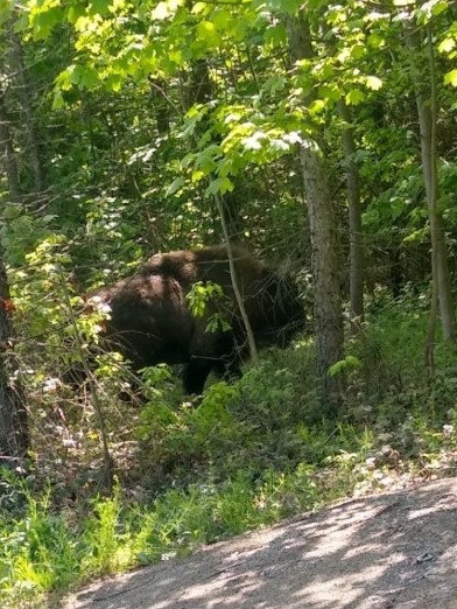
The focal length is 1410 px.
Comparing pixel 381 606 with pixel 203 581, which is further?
pixel 203 581

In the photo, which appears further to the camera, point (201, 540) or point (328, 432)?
point (328, 432)

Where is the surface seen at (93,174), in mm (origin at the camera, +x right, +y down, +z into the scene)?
(-2042, -1973, 21695)

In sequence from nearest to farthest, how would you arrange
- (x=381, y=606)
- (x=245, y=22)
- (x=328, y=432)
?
(x=381, y=606), (x=245, y=22), (x=328, y=432)

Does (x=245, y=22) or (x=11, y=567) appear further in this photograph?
(x=11, y=567)

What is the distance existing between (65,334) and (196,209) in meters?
6.60

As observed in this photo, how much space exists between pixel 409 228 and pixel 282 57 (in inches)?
101

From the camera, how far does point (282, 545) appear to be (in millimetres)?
9715

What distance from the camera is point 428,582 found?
7.77m

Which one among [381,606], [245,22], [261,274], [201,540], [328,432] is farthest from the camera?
[261,274]

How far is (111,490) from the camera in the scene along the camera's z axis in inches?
513

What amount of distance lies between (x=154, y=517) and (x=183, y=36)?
13.3 feet

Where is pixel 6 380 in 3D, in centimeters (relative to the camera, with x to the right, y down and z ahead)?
(-212, 73, 1361)

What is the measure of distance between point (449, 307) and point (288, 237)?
9.47ft

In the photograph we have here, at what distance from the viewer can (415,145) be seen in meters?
17.3

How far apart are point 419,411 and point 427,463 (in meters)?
1.45

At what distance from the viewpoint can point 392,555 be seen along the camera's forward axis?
848 cm

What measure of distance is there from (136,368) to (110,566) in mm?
5664

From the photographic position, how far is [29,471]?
13.4 metres

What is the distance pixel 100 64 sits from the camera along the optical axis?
10.2m

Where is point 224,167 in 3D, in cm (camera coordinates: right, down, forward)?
(-3, -97, 1002)

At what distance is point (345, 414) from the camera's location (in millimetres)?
13007

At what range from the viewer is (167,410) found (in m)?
13.8
